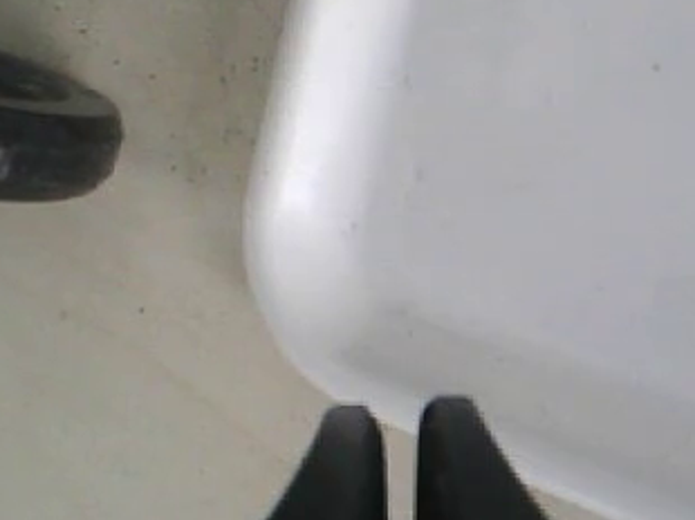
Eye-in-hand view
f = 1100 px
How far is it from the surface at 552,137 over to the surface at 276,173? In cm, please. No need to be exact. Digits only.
5
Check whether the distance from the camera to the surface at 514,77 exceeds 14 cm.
Yes.
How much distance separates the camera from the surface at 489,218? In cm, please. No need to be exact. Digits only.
19
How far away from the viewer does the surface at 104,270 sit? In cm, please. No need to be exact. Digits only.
24
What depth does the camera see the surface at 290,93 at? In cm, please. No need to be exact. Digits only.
21
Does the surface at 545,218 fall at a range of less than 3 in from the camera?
No.
